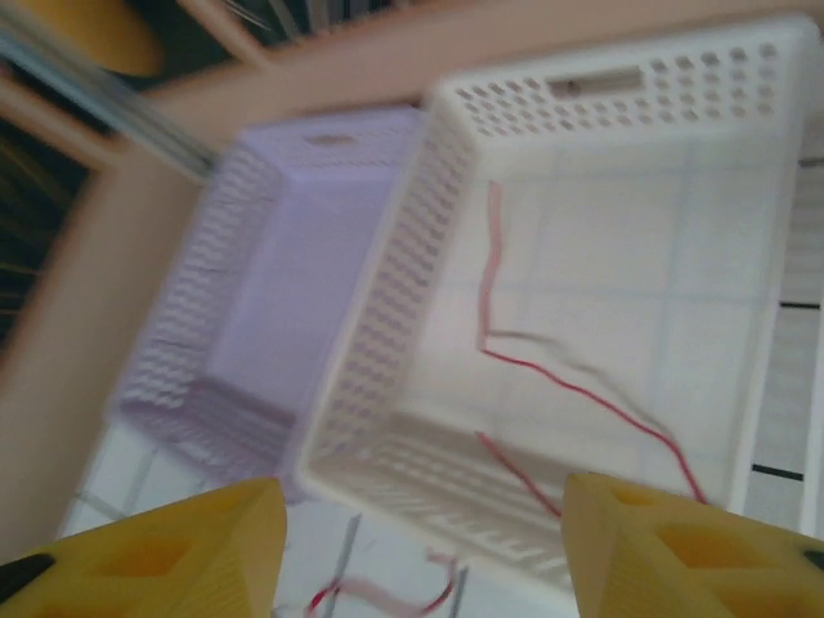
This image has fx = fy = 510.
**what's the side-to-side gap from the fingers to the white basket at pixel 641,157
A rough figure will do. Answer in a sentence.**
The off-center distance of the white basket at pixel 641,157 from the gripper centerline is 0.17 meters right.

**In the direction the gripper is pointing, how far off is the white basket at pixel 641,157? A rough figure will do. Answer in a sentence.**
Ignoring sideways offset, the white basket at pixel 641,157 is ahead of the fingertips along the gripper's axis by 0.33 meters.

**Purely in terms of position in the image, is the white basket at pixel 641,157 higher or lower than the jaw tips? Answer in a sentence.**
In the image, the white basket at pixel 641,157 appears higher than the jaw tips.

